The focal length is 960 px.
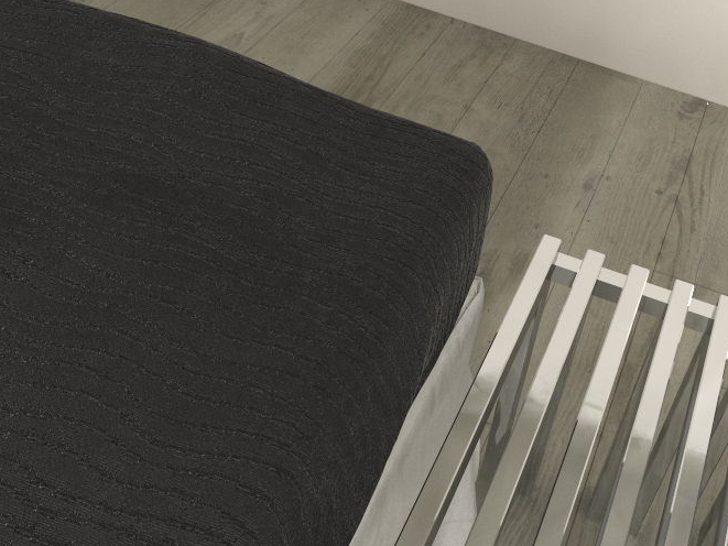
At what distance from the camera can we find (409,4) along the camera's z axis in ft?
9.96

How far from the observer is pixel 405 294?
101 cm

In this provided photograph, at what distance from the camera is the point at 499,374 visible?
48.0 inches

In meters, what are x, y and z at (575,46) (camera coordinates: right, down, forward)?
(0.64, -0.69, 2.88)

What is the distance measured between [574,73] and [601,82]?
0.09 m

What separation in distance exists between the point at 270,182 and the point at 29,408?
369 millimetres

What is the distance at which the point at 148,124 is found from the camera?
1161mm

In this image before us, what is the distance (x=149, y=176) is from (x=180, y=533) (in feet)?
1.46

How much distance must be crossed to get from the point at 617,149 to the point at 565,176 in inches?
8.7

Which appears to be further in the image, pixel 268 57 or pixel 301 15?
pixel 301 15

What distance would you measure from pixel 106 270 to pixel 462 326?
1.65 feet

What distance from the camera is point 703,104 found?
2773 mm

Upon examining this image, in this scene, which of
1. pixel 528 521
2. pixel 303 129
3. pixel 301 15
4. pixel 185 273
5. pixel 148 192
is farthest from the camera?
pixel 301 15

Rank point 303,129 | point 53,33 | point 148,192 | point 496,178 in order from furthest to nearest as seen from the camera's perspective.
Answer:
point 496,178, point 53,33, point 303,129, point 148,192

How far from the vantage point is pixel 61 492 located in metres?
0.81

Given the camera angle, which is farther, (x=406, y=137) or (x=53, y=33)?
(x=53, y=33)

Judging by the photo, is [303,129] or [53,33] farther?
[53,33]

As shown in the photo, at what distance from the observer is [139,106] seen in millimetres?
1183

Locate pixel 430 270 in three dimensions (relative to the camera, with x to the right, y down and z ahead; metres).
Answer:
(0.07, 0.00, 1.05)

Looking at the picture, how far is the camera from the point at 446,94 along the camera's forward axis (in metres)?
2.69

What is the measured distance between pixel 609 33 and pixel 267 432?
2.27 m

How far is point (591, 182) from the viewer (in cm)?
245

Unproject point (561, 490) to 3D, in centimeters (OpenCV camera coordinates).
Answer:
(23, 25, 109)
